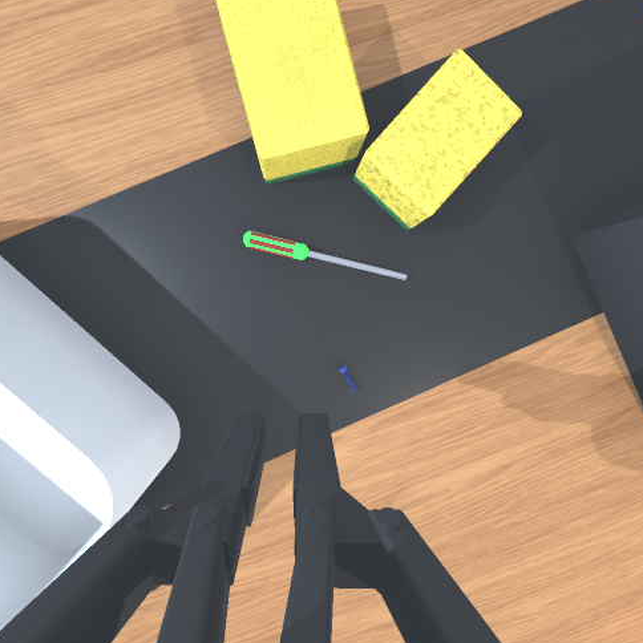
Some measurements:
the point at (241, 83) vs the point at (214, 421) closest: the point at (241, 83)
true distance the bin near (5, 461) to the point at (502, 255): 38.6 cm
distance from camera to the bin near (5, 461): 19.3 cm
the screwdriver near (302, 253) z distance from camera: 20.2 cm
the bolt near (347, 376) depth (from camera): 21.5 cm
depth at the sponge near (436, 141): 18.2 cm
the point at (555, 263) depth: 23.3 cm
